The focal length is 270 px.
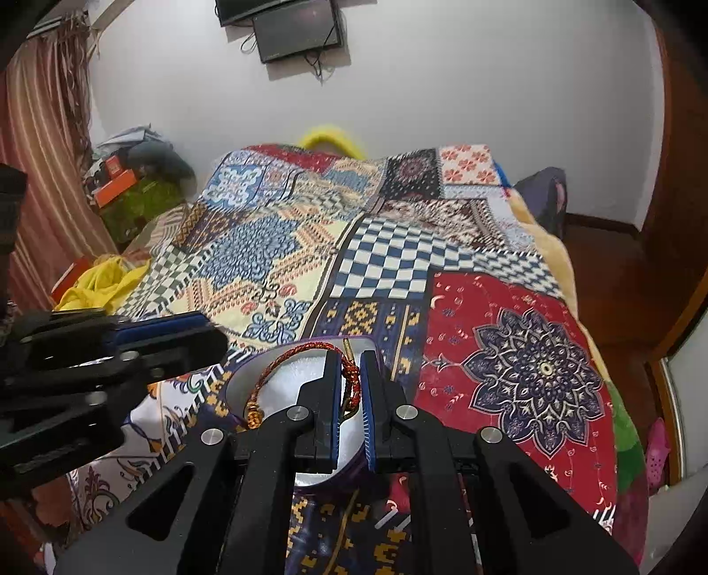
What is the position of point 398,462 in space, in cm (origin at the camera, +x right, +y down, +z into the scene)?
(1.5, 4.8, 6.5)

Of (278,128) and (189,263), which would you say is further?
(278,128)

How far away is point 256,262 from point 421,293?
6.78 inches

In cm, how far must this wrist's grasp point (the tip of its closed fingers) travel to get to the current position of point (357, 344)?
3.8

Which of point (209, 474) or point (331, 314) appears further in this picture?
point (331, 314)

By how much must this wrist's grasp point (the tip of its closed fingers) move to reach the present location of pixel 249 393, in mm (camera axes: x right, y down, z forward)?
(-61, 27, 27)

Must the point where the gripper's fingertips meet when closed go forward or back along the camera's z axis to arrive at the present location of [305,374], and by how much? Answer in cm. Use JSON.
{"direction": "forward", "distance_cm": 3.7}

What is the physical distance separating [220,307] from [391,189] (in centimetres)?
46.2

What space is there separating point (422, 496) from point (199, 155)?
1.829 meters

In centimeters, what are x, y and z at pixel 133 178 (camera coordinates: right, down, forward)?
(-118.7, -64.1, 109.5)

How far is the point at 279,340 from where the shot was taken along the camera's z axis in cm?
22.1

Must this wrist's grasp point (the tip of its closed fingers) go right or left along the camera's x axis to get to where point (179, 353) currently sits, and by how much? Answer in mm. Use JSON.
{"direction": "left", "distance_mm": 70}

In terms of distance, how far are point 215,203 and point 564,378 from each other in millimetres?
635

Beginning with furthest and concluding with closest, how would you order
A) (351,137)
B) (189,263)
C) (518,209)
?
1. (351,137)
2. (518,209)
3. (189,263)

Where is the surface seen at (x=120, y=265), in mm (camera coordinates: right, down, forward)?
(-649, -77, 592)

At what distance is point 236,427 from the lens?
16.4cm

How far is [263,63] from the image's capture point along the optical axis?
91.1 centimetres

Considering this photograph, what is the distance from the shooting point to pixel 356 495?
11.6cm

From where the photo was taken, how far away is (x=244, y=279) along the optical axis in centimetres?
26.7

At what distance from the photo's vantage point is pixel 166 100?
1084mm

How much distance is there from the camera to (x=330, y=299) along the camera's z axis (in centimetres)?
24.3

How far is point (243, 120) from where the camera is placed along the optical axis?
1193 mm

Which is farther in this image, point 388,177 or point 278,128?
point 278,128

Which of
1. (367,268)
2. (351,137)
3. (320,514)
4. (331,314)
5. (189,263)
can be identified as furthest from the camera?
(351,137)

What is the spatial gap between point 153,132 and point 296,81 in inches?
38.61

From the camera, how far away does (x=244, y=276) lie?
27.0 centimetres

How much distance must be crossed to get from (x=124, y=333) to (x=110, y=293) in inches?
21.72
